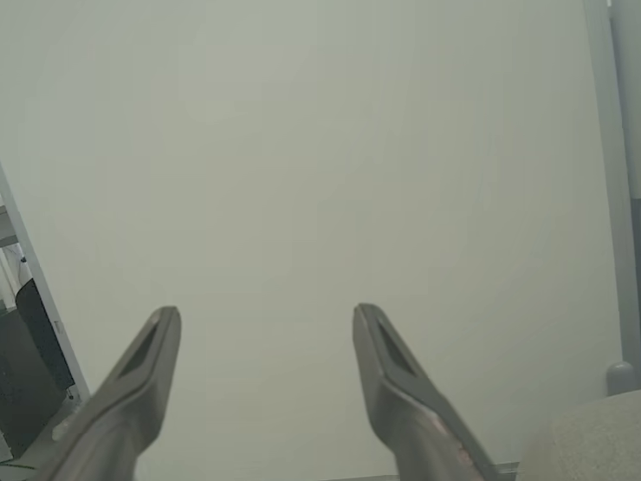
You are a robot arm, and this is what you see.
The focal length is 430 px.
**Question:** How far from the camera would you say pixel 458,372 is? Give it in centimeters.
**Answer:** 76.4cm

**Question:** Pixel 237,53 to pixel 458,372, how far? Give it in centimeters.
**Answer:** 64.0cm

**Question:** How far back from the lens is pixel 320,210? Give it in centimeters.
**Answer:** 71.6cm

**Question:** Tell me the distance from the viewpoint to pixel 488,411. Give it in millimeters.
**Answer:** 776mm

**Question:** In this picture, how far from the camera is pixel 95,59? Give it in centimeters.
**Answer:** 67.2cm

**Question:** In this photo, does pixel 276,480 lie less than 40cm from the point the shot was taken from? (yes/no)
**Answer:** no

